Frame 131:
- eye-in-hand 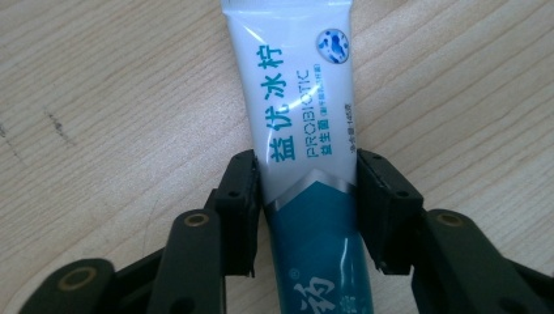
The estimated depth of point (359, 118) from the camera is 108 mm.
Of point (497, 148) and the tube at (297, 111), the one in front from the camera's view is the tube at (297, 111).
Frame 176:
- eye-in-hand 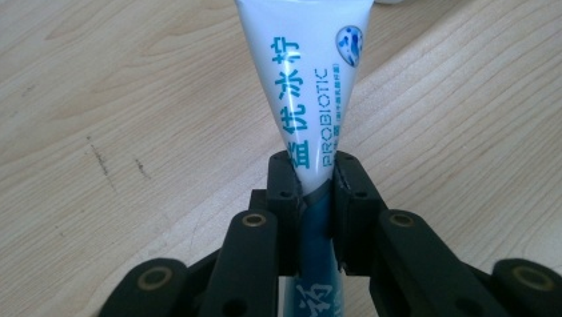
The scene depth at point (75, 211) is 180 mm.
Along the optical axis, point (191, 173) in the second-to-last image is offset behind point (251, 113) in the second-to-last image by 28 mm.
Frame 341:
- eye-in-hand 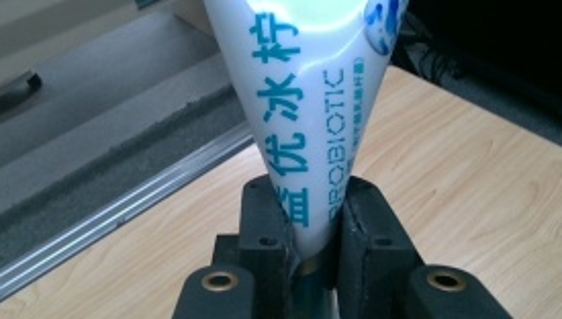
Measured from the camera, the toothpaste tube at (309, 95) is 77 mm away.
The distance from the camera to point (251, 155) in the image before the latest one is 174 mm.
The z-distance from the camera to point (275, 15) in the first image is 80 mm.
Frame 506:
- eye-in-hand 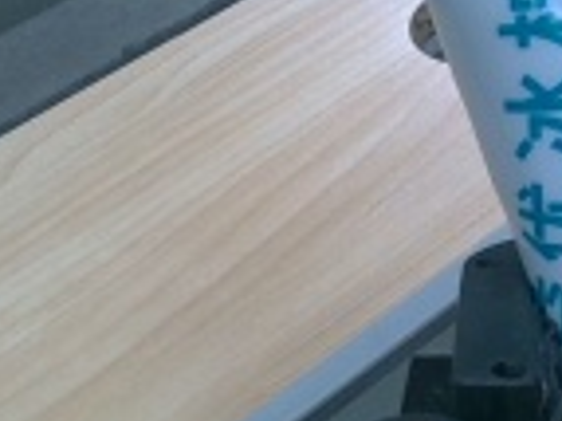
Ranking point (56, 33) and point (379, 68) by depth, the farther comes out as point (56, 33).
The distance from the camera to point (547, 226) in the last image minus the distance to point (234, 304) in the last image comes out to -203 mm.
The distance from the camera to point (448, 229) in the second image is 156 mm.
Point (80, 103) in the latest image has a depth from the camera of 365 mm.
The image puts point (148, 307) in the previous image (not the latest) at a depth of 370 mm.
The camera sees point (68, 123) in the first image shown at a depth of 113 mm.
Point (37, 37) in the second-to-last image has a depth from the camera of 1193 mm.
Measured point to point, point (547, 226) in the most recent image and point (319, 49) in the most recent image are 277 mm apart.
